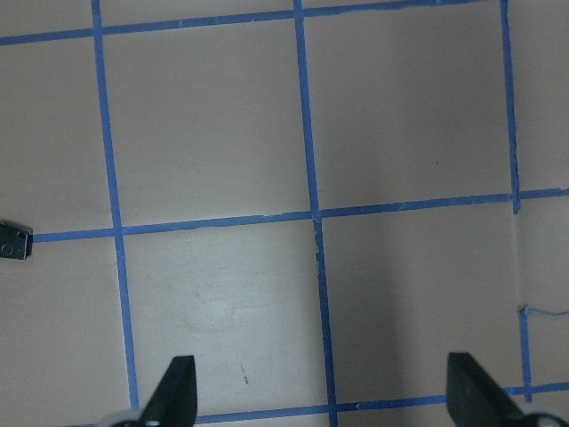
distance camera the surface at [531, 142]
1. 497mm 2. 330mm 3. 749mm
1
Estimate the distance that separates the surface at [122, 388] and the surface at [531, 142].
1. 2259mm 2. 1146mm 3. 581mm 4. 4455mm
3
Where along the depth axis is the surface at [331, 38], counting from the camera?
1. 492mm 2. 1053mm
1
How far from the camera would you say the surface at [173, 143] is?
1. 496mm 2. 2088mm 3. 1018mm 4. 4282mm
1
